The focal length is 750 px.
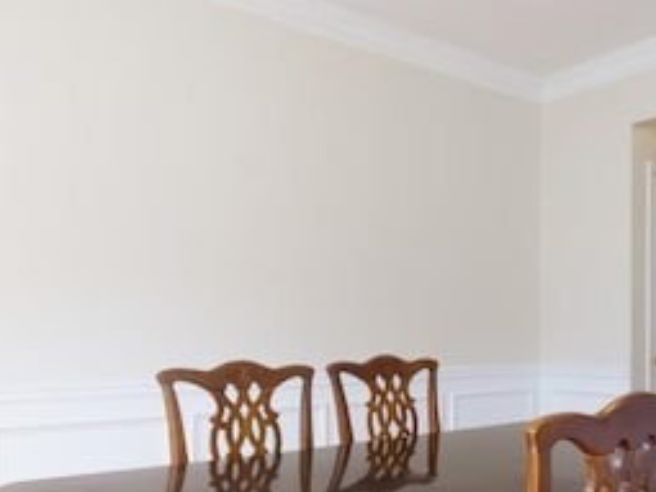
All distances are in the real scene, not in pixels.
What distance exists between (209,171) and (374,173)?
88 cm

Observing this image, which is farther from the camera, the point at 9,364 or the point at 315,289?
the point at 315,289

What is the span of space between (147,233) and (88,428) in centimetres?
82

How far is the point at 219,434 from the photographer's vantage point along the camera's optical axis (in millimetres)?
2330

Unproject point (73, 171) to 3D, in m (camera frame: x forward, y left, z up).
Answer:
(3.14, 0.95, 0.26)

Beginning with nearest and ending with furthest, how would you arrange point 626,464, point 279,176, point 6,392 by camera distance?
point 626,464 → point 6,392 → point 279,176

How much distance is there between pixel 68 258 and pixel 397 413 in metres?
1.42

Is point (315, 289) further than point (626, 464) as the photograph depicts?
Yes

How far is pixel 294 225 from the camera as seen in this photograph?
11.9 feet

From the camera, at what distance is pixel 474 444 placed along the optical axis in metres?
2.24

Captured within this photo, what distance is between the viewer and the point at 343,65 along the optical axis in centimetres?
388

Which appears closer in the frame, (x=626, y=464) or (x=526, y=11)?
(x=626, y=464)

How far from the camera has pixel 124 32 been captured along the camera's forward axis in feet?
10.9

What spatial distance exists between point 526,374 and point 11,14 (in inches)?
122

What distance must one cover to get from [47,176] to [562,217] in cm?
282

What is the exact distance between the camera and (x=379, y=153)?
13.0ft

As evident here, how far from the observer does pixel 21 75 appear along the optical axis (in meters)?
3.09

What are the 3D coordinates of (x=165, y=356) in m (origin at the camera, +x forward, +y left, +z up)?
(3.25, 0.66, -0.48)

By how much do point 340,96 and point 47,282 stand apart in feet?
5.36

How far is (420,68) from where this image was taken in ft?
13.6

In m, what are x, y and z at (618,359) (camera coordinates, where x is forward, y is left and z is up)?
(4.00, -1.65, -0.64)

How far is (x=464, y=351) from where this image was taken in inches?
163

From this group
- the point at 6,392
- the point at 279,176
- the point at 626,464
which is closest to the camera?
the point at 626,464
